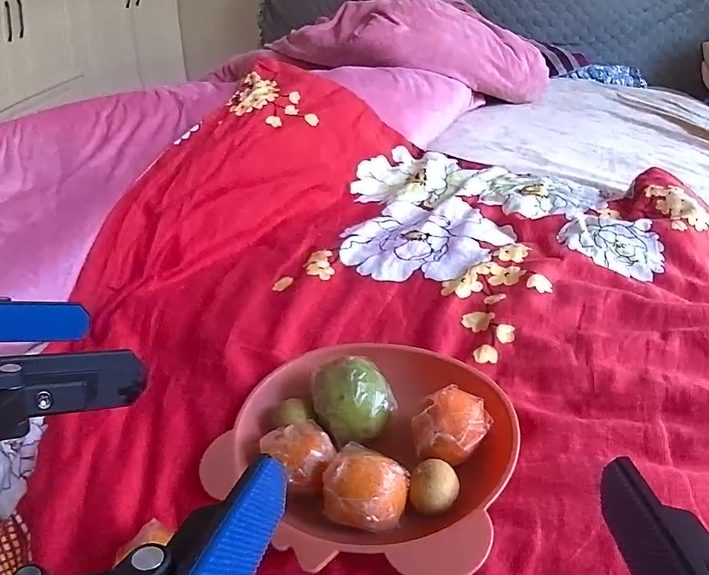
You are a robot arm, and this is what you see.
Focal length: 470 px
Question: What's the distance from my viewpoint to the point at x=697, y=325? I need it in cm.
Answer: 26.9 centimeters.

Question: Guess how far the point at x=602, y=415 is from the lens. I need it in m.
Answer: 0.234 meters.

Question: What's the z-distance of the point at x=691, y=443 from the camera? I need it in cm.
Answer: 19.9 centimeters.

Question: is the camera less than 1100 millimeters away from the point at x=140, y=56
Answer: No.

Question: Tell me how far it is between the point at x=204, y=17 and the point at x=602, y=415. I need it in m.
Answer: 2.922 meters.

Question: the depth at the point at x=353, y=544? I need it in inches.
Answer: 7.2 inches.

